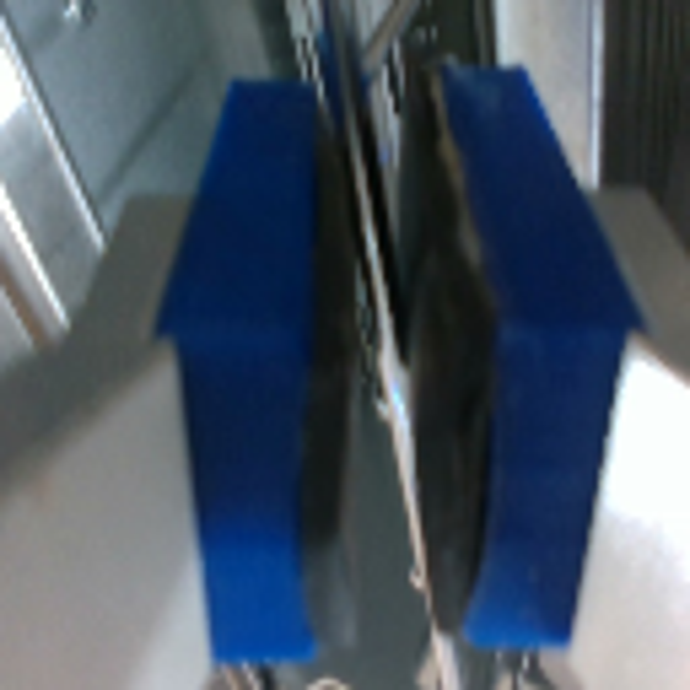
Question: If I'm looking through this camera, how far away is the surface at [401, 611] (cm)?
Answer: 18.9cm

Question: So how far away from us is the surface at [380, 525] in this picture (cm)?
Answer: 20.1cm

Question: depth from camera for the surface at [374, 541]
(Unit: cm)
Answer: 19.9cm

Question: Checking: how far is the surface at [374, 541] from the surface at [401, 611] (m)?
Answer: 0.018m

